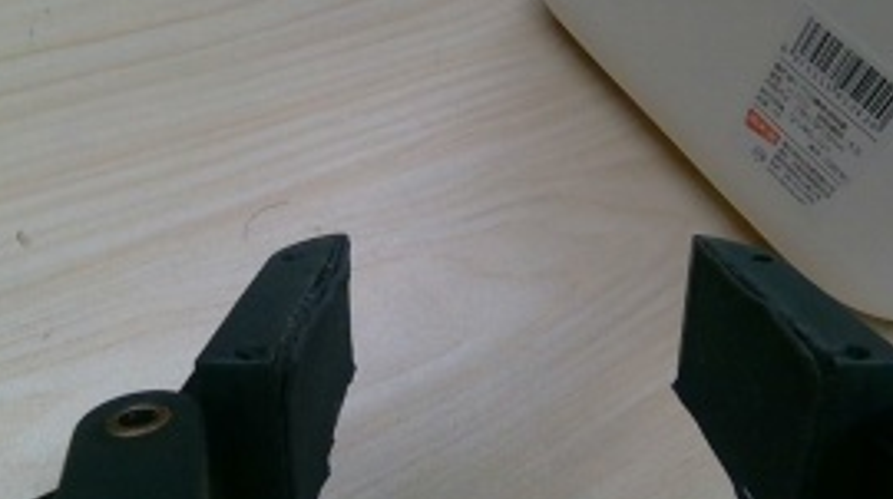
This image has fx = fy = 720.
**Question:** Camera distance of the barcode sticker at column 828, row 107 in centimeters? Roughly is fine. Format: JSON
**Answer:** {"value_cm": 14}

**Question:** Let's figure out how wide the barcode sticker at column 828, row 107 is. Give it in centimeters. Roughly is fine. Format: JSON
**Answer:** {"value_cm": 3}

